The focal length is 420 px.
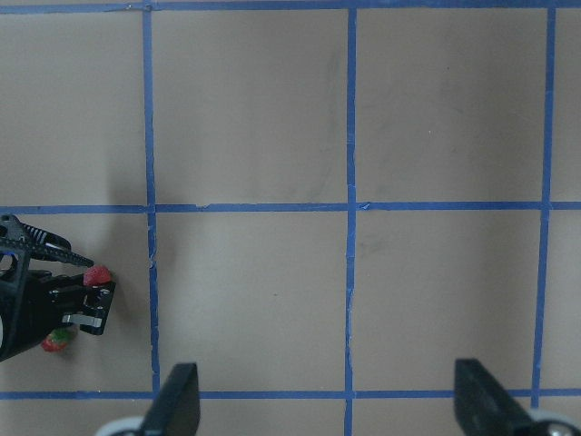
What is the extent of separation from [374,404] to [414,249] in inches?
8.05

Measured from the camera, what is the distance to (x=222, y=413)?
1.754ft

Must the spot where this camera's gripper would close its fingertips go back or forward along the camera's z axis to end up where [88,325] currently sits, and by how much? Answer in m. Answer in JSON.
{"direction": "forward", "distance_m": 0.272}

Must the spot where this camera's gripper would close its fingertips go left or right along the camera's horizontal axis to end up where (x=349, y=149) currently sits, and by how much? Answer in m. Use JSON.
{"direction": "right", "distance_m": 0.056}

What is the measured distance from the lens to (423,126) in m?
0.502

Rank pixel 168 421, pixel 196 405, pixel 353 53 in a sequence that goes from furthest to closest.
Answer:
pixel 353 53 → pixel 196 405 → pixel 168 421

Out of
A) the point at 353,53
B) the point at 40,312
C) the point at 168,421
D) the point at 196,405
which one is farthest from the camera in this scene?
the point at 353,53

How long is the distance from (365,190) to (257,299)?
18.8 cm

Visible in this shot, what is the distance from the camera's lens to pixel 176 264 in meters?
0.516

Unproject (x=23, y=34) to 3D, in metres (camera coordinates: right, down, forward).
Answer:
(-0.314, -0.217, 0.490)

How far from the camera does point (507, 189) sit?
509mm

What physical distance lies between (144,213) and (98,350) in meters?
0.182

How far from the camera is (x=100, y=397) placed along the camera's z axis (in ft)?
1.743

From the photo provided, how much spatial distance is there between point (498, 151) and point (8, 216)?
51.8 centimetres

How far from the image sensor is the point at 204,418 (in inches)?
21.07

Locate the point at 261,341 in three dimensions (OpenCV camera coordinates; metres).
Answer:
(-0.037, 0.152, 0.526)

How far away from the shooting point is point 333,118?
501 millimetres

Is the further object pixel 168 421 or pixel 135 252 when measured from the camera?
pixel 135 252

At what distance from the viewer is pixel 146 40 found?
491mm

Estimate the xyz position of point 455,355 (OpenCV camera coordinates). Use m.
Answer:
(0.206, 0.171, 0.529)

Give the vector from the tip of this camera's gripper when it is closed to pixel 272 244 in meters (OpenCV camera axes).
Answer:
(-0.035, -0.027, 0.354)

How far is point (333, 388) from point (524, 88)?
1.417 feet

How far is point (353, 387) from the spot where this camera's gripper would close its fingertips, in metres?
0.408

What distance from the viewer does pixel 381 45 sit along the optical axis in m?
0.493

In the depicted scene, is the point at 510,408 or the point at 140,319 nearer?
the point at 510,408

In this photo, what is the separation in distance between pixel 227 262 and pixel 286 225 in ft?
0.281
